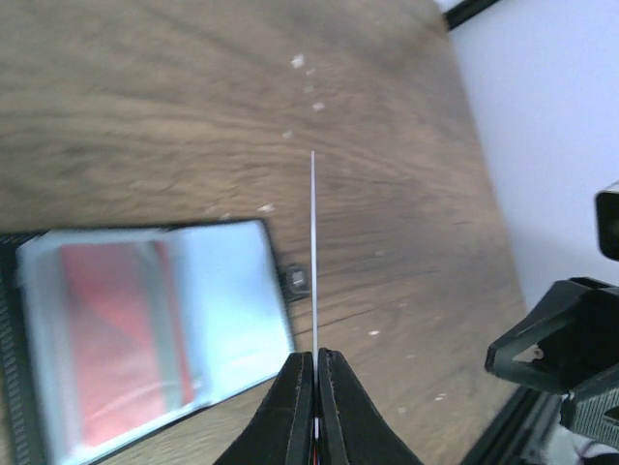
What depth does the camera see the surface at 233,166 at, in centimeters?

The depth of the surface at 233,166 is 26.4 centimeters.

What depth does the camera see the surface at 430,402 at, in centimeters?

The depth of the surface at 430,402 is 37.2 centimeters.

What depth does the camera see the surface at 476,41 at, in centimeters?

The depth of the surface at 476,41 is 77.5 centimeters.

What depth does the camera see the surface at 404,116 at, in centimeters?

The depth of the surface at 404,116 is 49.4 centimeters.

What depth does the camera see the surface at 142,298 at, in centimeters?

The depth of the surface at 142,298 is 18.5 centimeters.

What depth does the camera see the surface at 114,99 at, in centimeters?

The depth of the surface at 114,99 is 21.2 centimeters.

